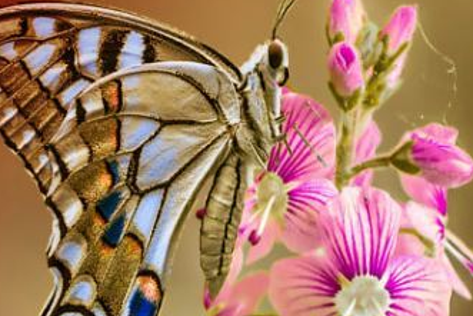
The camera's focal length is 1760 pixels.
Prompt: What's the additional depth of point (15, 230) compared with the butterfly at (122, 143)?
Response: 6.2 centimetres.

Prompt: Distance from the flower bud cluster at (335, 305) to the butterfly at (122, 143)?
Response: 3.4 centimetres.

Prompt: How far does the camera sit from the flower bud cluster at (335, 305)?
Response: 20.4 centimetres.

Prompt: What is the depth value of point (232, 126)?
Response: 21.6 centimetres.

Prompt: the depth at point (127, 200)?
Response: 21.6 centimetres.

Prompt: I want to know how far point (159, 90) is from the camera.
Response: 21.4 centimetres.

